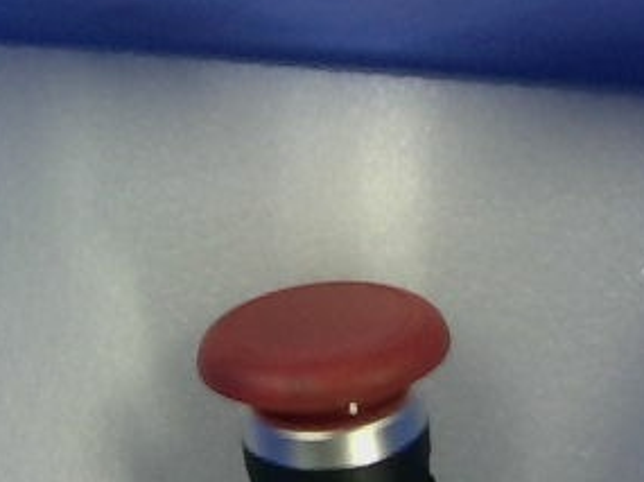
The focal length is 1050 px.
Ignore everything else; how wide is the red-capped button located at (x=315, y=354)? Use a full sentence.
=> A grasp on the red-capped button located at (x=315, y=354) requires a jaw opening of about 4cm.
